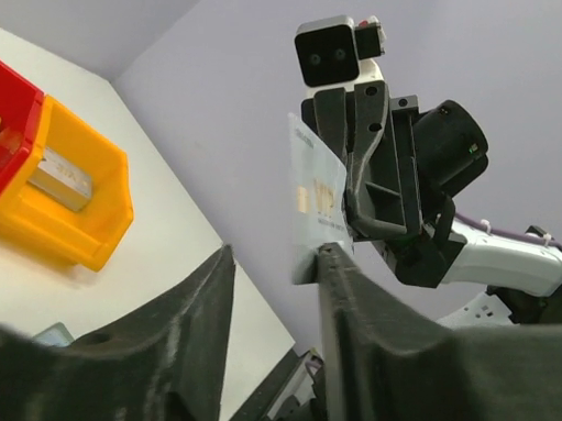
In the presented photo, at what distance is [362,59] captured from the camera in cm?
30.1

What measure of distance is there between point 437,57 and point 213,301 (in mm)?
836

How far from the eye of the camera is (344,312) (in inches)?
3.34

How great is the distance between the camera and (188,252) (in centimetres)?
72.6

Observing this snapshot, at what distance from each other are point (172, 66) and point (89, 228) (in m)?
0.573

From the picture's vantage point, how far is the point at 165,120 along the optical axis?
963 mm

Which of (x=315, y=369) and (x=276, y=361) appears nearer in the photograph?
(x=276, y=361)

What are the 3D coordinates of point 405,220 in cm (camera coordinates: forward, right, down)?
(26.2, 7.6, 0.6)

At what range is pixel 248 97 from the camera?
0.913 metres

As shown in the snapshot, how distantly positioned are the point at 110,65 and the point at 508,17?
82.1cm

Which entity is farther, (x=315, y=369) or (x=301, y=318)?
(x=301, y=318)

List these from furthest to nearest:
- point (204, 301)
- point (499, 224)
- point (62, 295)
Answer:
point (499, 224), point (62, 295), point (204, 301)

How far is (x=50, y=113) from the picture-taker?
1.568 ft

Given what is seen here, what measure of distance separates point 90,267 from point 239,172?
495mm

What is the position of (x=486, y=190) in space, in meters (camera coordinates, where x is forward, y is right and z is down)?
(0.783, 0.383, -0.037)

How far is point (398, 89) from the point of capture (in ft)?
2.711

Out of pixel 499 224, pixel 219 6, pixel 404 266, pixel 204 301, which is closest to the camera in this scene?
pixel 204 301

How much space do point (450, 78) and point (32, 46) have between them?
0.763 meters

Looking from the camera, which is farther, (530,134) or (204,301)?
(530,134)

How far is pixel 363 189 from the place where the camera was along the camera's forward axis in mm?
222

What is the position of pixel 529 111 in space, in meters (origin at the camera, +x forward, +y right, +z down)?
(0.763, 0.457, -0.182)

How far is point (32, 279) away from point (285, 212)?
1.755 ft

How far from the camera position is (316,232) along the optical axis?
0.148 meters
